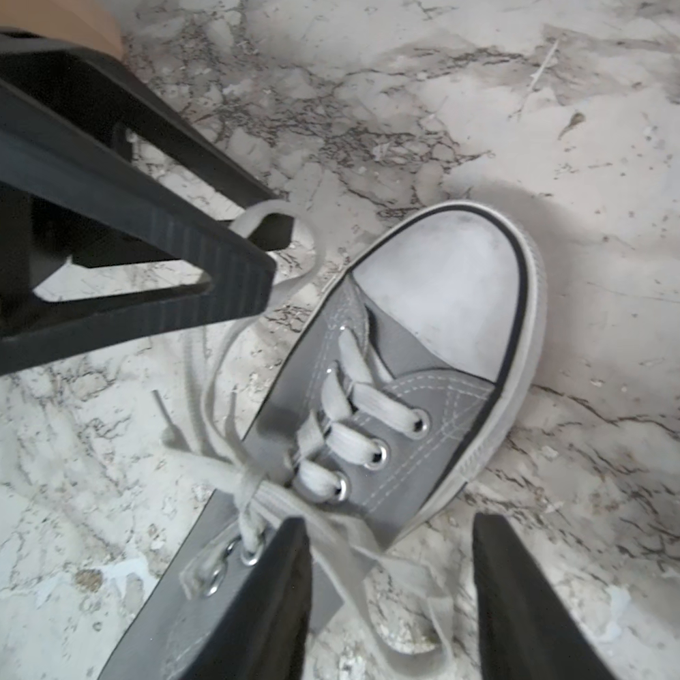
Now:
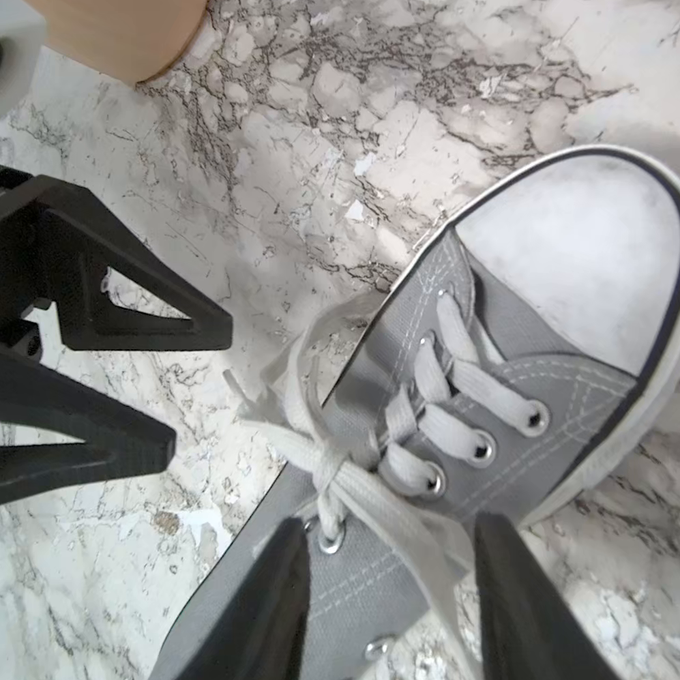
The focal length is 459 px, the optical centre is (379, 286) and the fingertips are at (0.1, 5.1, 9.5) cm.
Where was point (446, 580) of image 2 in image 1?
[356, 576]
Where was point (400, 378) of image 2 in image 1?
[310, 404]
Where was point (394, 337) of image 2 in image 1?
[305, 370]
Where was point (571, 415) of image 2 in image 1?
[447, 418]
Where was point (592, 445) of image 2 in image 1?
[466, 442]
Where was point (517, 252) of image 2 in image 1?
[399, 289]
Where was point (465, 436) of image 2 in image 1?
[364, 445]
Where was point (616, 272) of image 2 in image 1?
[473, 301]
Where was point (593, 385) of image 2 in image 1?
[460, 392]
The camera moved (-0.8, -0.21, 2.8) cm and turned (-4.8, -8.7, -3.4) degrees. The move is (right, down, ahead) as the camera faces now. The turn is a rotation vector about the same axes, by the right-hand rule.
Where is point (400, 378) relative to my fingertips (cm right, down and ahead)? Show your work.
Same point in image 1: (310, 404)
Lens distortion: small
With the camera's turn undone = (310, 404) rotated by (4.8, 8.7, 3.4) degrees = (375, 360)
Shift in x = 375 - 400 = -25 px
Pixels from centre = 375 - 379 = -4 px
Depth = (focal length * move right - pixels from centre * move ahead) / shift = (459 * (-0.8) - (-4) * 2.8) / (-25) = (-367.2 - (-11.2)) / (-25) = -356 / (-25) = 14.2 cm
Right of the camera ~ 0.6 cm
Down from the camera ~ 2.7 cm
From the fingertips = (right, down, depth) - fingertips = (0.6, 2.7, 14.2) - (0.1, 5.1, 9.5) = (0.5, -2.4, 4.7) cm
Between the fingers? no
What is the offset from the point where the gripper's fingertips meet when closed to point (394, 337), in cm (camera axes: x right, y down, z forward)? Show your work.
Same point in image 1: (305, 370)
Lens distortion: small
With the camera's turn undone = (305, 370) rotated by (4.8, 8.7, 3.4) degrees = (372, 328)
Shift in x = 372 - 394 = -22 px
Pixels from centre = 372 - 379 = -7 px
Depth = (focal length * move right - pixels from centre * move ahead) / shift = (459 * (-0.8) - (-7) * 2.8) / (-22) = (-367.2 - (-19.6)) / (-22) = -347.6 / (-22) = 15.8 cm
Right of the camera = (x - centre x) * depth / focal length = (394 - 379) * 15.8 / 459 = 0.5 cm
Down from the camera = (y - centre y) * depth / focal length = (337 - 286) * 15.8 / 459 = 1.8 cm
From the fingertips = (right, down, depth) - fingertips = (0.5, 1.8, 15.8) - (0.1, 5.1, 9.5) = (0.4, -3.3, 6.3) cm
Between the fingers? no
